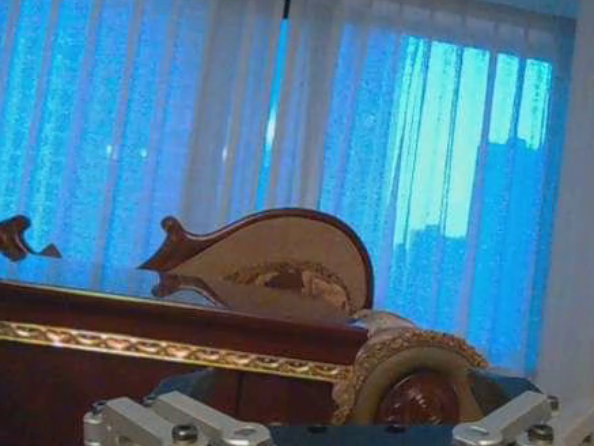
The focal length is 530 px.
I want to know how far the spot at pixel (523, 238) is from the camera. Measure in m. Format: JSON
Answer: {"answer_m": 2.71}
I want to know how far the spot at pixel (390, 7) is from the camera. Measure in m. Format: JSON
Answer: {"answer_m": 2.79}
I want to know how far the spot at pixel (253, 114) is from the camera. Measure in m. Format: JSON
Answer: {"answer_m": 2.70}
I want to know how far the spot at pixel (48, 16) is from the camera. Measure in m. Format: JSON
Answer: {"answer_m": 2.66}
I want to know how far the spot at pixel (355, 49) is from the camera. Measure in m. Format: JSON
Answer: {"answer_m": 2.76}
